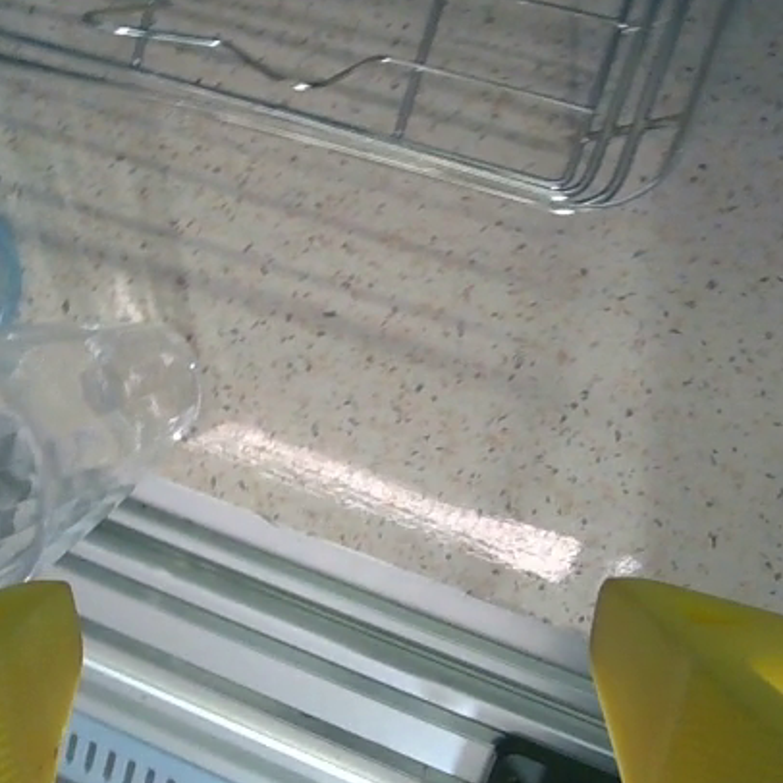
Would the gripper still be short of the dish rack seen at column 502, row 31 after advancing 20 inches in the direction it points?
no
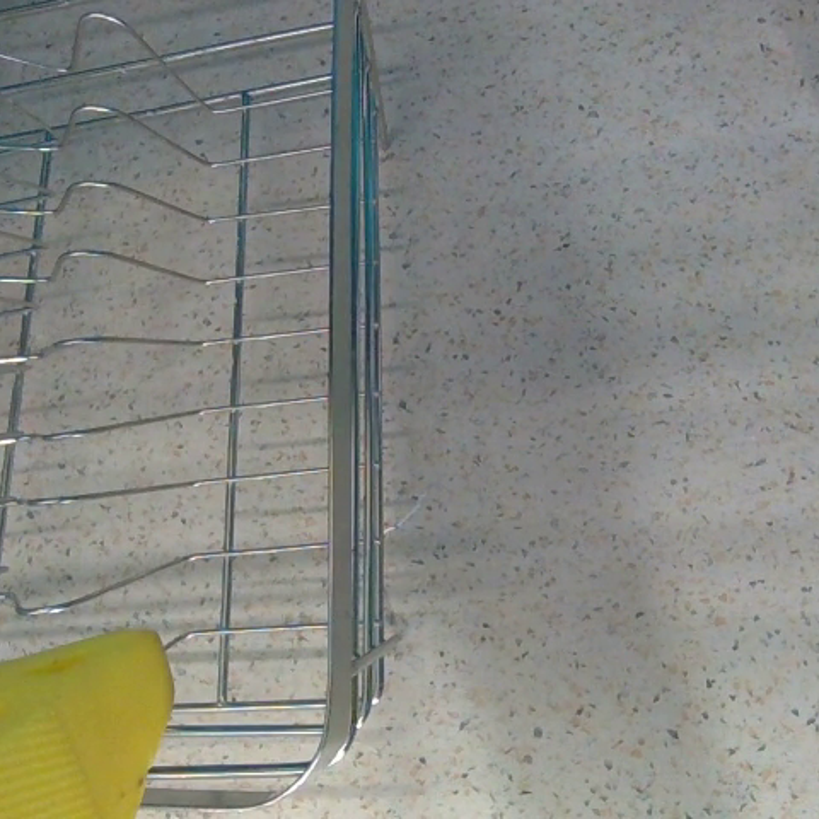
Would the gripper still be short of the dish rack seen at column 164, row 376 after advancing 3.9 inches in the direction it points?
yes
